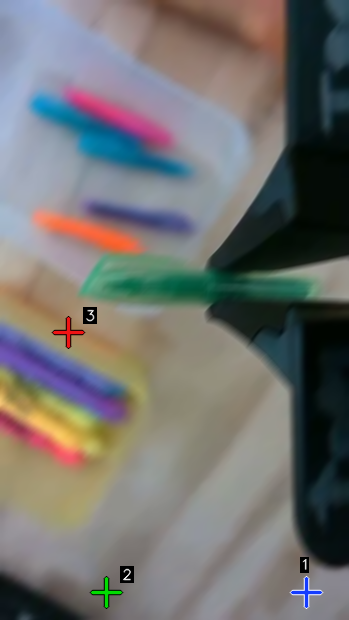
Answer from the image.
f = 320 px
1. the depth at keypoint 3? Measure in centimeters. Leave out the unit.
25.4
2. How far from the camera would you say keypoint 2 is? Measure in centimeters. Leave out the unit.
30.8
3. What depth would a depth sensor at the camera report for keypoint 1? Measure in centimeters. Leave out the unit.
29.4
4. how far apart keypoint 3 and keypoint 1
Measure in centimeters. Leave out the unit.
32.6
